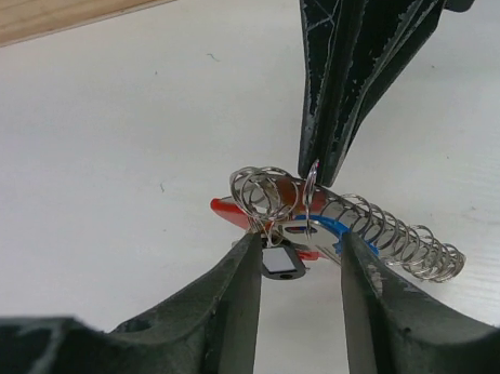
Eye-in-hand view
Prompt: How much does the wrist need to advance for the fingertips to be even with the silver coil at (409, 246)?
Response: 2.2 cm

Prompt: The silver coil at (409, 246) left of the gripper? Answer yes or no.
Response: no

